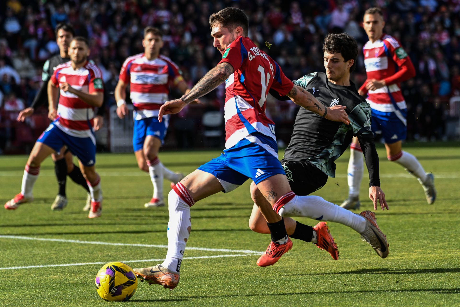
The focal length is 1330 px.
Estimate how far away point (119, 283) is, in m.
8.641
